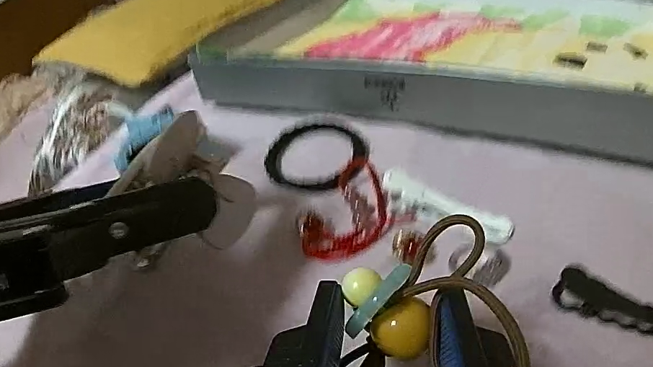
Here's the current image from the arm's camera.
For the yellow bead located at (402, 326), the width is 1.5 centimetres.
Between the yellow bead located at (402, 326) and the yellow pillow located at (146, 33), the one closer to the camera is the yellow bead.
